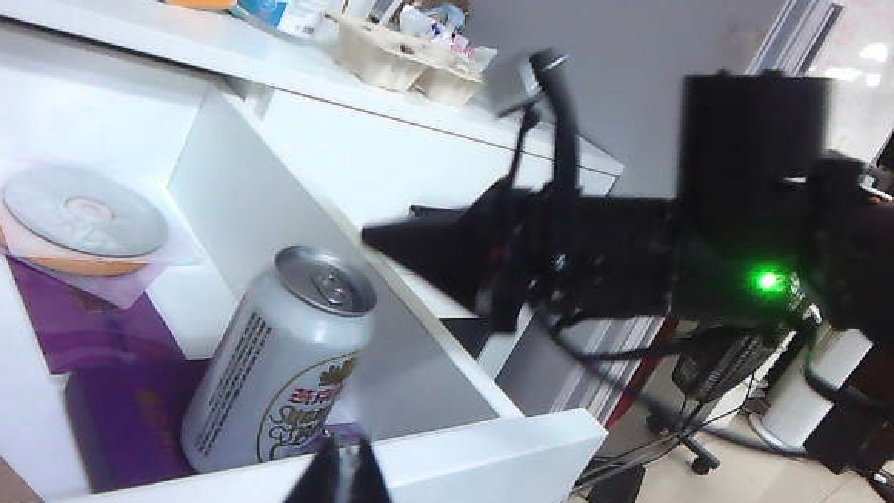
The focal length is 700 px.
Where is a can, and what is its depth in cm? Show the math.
Position in the image: (300, 326)
Opposite edges: (222, 339), (334, 400)
Apparent size = √((334 − 222)² + (400 − 339)²) = 128 px
Real size ≈ 6.6 cm
Depth = focal length × real size / apparent size = 700 × 6.6 / 128 = 36.1 cm
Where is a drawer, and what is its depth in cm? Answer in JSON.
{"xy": [3, 88], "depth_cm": 47.7}
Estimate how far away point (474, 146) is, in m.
0.806
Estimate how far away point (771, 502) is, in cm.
258.4
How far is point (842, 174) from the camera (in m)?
0.288
